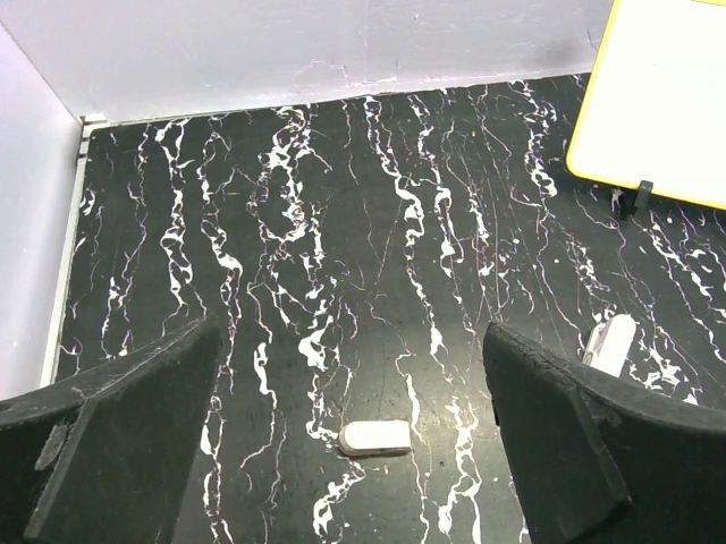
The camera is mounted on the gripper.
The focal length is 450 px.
Input: Give me the direct distance from the table at column 284, row 385 to point column 327, row 26.
Output: distance from the table at column 284, row 385 to point column 327, row 26 is roughly 42.4cm
Input: Which object, point column 157, row 469 or the table at column 284, row 385, has more distance to the camera?
Output: Comparing point column 157, row 469 with the table at column 284, row 385, the object at greater depth is the table at column 284, row 385.
Input: depth from camera for point column 442, row 472
Output: The picture puts point column 442, row 472 at a depth of 39.9cm.
